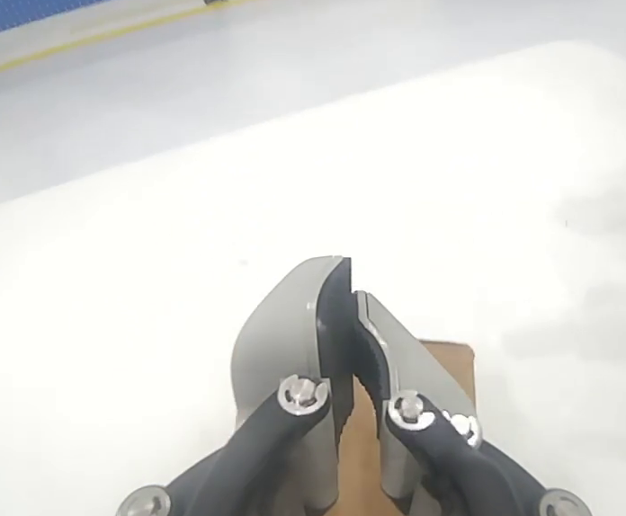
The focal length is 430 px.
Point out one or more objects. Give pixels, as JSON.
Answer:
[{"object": "carton", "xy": [450, 367]}]

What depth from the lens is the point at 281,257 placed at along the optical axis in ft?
1.122

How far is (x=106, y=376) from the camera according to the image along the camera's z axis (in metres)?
0.295

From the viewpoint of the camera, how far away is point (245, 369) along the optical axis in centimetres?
10.7

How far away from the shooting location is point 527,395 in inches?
9.35

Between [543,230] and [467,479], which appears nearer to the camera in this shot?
[467,479]

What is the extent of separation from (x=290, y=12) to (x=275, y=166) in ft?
7.927

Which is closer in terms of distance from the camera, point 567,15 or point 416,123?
point 416,123

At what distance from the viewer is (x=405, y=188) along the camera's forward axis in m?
0.376

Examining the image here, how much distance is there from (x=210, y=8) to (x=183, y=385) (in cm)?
289.2

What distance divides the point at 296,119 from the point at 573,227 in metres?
0.291

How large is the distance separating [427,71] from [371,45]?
0.387 metres

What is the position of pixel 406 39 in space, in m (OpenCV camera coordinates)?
(0.450, -1.045, 2.110)

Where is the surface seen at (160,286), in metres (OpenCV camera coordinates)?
(-0.117, 0.022, 0.343)

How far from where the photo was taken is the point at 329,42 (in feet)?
7.170

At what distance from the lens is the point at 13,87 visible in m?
2.403

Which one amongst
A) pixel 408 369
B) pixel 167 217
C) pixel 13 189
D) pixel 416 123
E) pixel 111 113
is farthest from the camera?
pixel 111 113

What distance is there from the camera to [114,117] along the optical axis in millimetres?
2017
